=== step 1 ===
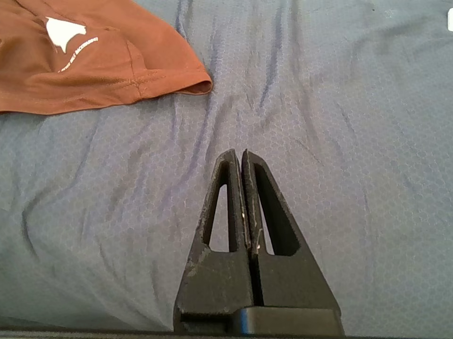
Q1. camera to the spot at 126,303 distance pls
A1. 254 mm

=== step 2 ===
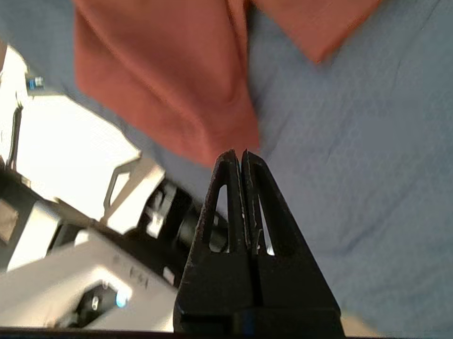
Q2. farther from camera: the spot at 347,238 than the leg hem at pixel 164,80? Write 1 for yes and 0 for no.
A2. 1

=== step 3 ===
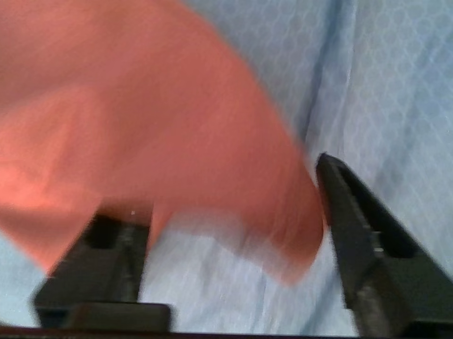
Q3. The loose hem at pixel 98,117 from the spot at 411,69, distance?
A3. 147 mm

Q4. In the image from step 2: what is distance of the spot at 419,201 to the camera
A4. 235 mm

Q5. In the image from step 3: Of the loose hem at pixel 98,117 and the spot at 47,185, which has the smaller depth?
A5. the loose hem at pixel 98,117

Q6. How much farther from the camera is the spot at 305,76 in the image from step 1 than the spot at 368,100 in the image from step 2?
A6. 123 mm

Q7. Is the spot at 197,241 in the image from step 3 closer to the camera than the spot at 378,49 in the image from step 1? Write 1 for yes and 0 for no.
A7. 1

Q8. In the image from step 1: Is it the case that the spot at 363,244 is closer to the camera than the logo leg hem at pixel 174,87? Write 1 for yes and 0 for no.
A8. 1

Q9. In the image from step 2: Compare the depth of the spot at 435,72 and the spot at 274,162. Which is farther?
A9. the spot at 274,162

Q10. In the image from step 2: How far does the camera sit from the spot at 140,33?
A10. 243 mm

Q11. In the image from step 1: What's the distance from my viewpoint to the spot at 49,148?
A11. 312 mm

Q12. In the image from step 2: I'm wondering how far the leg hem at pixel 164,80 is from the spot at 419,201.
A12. 213 mm

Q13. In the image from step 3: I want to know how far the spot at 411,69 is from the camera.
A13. 147 mm

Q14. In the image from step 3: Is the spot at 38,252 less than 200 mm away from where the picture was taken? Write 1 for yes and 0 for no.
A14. 1

